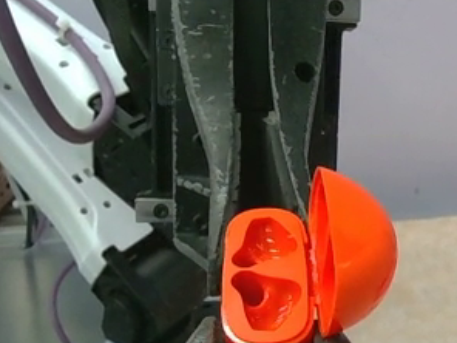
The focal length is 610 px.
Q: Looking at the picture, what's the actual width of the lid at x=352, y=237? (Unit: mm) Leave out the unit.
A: 18
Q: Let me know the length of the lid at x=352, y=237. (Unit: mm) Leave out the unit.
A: 32
